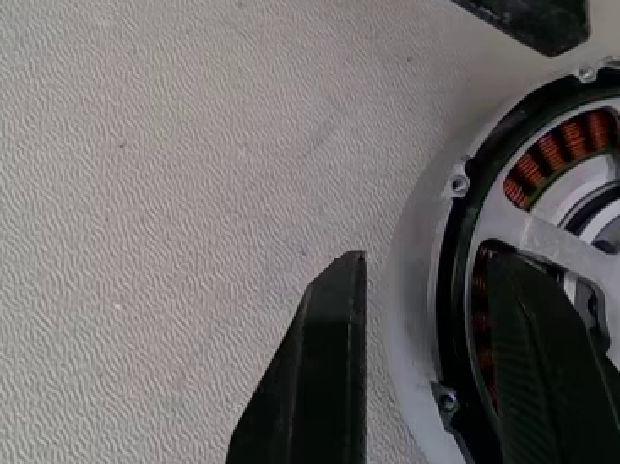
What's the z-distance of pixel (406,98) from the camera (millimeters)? 141 mm.
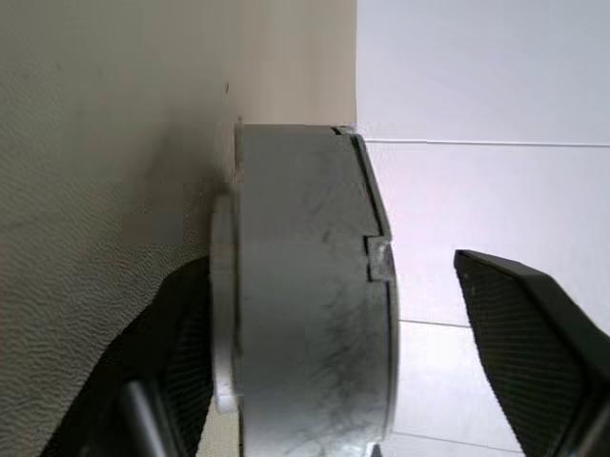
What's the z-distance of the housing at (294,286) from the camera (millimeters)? 71 mm.
